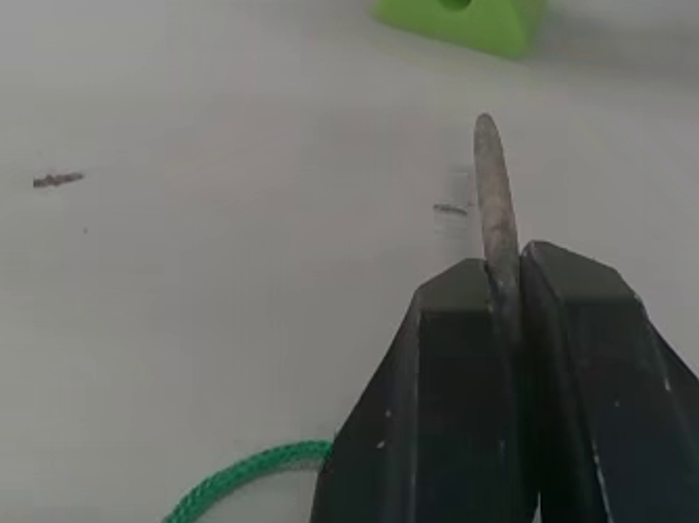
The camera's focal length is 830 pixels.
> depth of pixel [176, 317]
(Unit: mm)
114mm
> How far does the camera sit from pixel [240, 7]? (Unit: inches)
7in
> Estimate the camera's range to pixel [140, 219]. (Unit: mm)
126mm
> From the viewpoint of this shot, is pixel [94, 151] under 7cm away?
No
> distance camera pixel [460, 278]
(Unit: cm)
9cm
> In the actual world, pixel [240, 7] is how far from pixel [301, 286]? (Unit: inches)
3in
